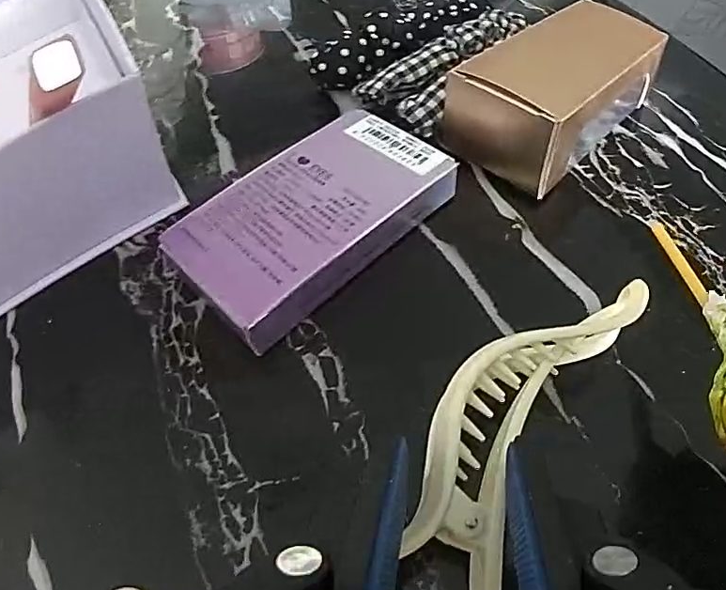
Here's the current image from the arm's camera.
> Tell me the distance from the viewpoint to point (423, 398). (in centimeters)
About 15.6cm from the camera.
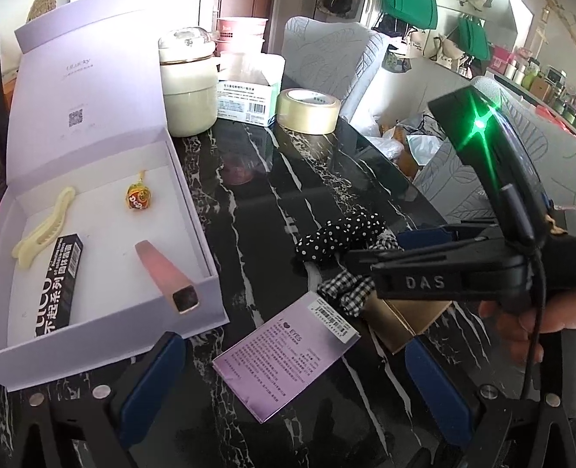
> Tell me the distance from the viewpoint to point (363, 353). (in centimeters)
About 17.8cm from the camera.
